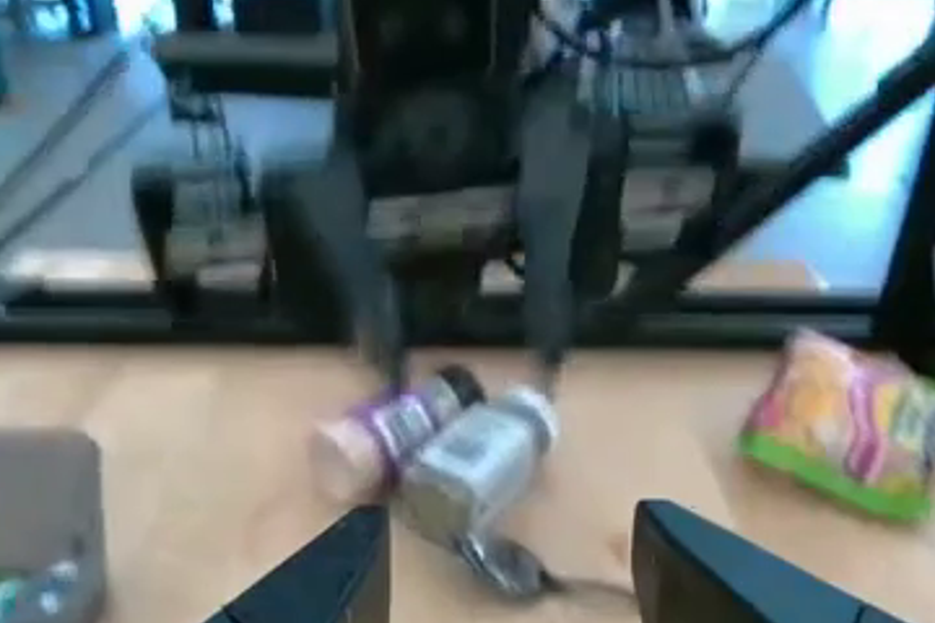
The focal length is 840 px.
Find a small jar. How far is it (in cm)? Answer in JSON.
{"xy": [372, 439], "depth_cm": 46.7}
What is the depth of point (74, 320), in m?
0.640
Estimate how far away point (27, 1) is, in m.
4.895
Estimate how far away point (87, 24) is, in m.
5.140
